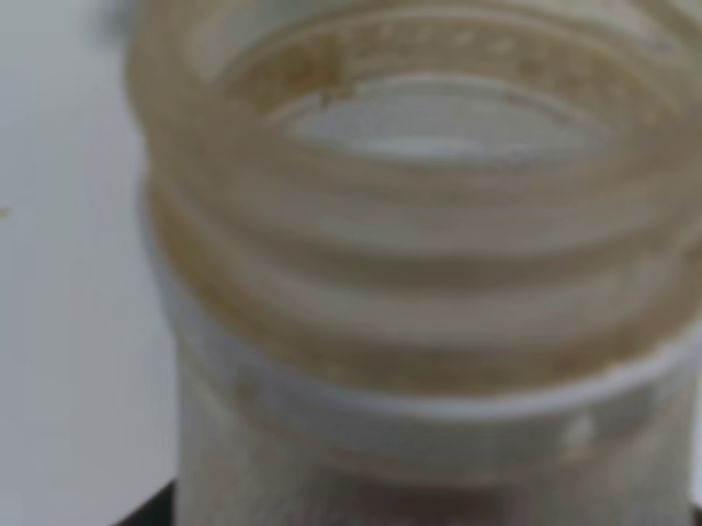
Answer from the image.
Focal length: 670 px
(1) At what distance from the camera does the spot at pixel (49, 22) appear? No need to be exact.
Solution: Approximately 29 cm
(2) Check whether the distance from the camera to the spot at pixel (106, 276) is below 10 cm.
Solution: No
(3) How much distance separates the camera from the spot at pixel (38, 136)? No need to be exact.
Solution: Approximately 26 cm
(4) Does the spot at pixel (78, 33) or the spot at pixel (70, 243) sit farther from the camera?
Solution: The spot at pixel (78, 33)
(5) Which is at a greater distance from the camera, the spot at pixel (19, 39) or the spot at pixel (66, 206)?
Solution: The spot at pixel (19, 39)
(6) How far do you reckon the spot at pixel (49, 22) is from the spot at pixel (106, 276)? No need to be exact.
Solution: Approximately 14 cm
